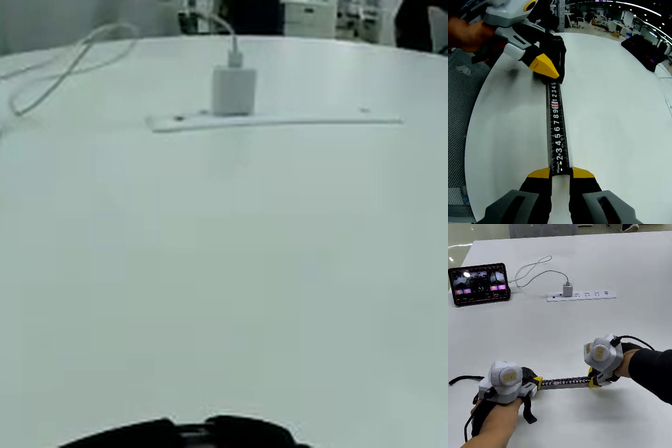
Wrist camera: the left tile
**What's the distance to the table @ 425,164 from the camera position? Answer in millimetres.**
435 mm.

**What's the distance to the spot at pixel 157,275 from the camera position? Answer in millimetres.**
256 mm.

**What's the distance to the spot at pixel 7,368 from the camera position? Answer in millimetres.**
189 mm.

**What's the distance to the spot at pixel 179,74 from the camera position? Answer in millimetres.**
676 mm.

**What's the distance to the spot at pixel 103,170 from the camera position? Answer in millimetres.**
370 mm.

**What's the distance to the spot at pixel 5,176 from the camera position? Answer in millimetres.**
361 mm.

